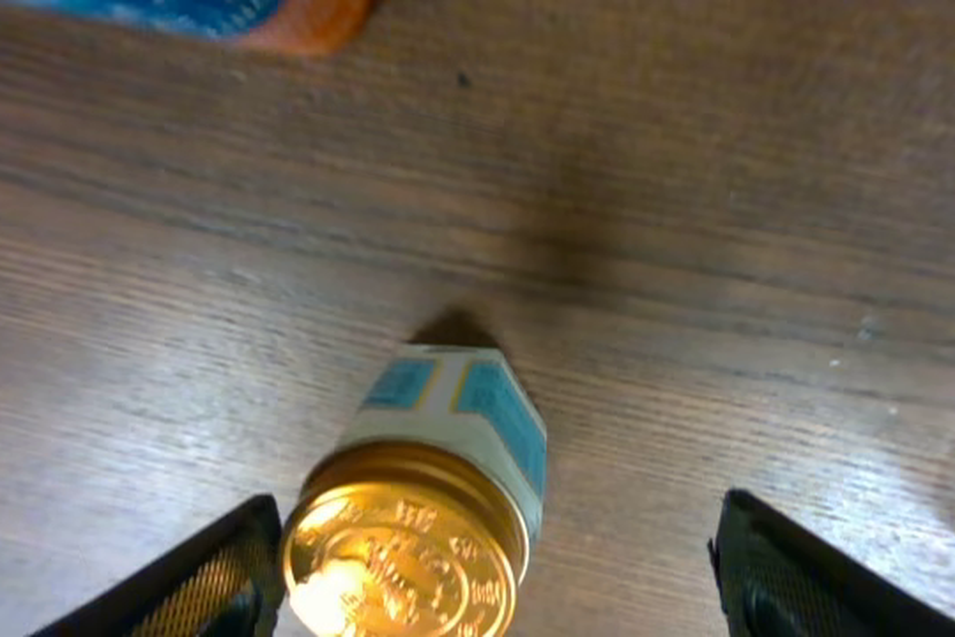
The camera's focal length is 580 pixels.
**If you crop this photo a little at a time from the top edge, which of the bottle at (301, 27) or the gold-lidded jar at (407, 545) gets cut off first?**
the bottle

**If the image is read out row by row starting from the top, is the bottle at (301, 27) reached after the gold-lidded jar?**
no

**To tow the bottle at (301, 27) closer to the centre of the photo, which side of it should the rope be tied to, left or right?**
right

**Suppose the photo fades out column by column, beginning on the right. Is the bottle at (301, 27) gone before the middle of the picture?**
no

